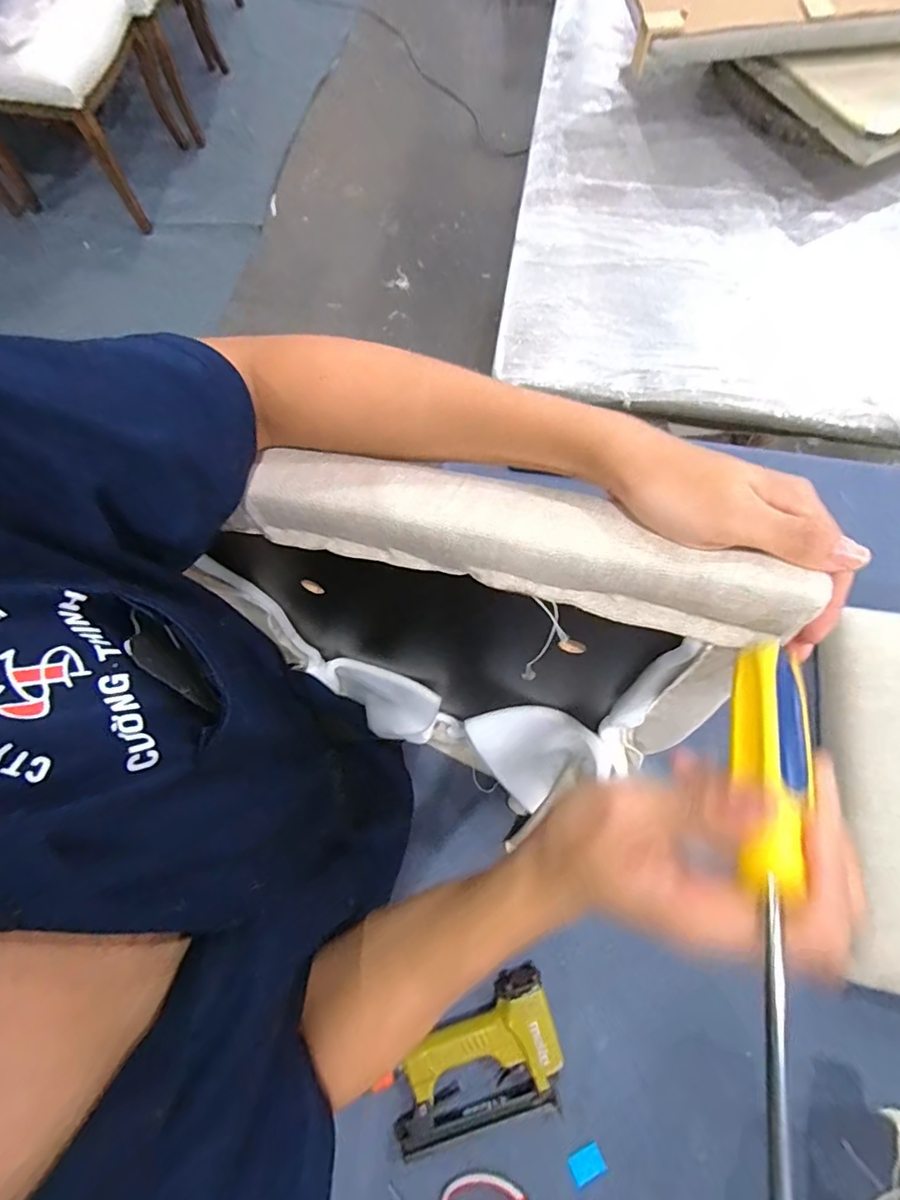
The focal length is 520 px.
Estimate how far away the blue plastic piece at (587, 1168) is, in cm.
56.6
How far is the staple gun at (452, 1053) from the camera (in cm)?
57.5
